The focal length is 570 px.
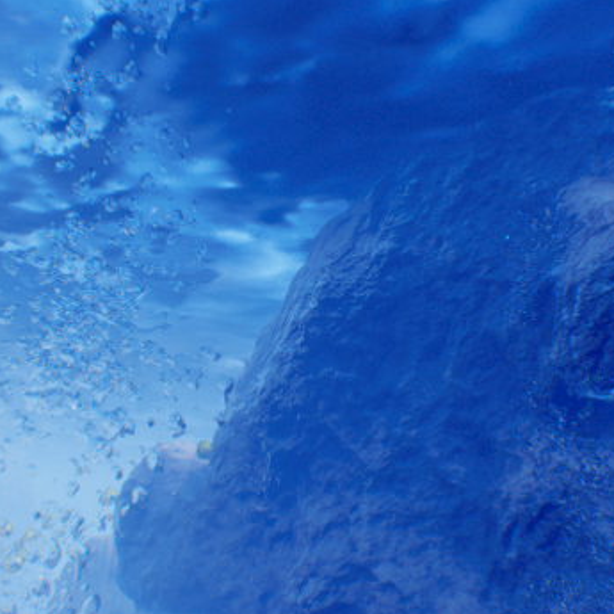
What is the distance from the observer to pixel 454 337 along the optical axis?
9622 millimetres

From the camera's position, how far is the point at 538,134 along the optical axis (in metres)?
9.11

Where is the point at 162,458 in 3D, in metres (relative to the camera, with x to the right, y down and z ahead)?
(-3.52, 3.66, 13.85)

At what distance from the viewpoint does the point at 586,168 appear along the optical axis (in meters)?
8.52

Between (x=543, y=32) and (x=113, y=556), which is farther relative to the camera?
(x=113, y=556)

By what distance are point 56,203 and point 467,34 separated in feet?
29.1

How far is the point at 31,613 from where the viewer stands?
1402 inches

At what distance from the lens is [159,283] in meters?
15.6

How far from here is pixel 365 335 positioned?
10.6m

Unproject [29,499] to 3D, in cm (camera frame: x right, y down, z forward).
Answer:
(-1960, 1350, 4002)

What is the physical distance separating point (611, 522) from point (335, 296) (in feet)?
18.4

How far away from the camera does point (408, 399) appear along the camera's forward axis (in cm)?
1002

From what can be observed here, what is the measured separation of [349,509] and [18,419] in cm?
2893

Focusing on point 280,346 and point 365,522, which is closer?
point 365,522

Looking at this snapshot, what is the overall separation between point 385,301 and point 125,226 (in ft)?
20.9

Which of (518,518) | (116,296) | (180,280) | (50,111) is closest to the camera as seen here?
(518,518)

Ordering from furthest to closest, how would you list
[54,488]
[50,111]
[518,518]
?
1. [54,488]
2. [50,111]
3. [518,518]

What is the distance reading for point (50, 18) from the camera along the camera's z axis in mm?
7833

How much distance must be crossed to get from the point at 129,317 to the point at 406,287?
1079 cm

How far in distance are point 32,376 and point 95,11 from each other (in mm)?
20293

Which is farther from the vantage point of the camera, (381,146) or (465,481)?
(381,146)

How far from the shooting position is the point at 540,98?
903 cm

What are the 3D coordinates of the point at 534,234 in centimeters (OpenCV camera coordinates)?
(349, -113, 879)
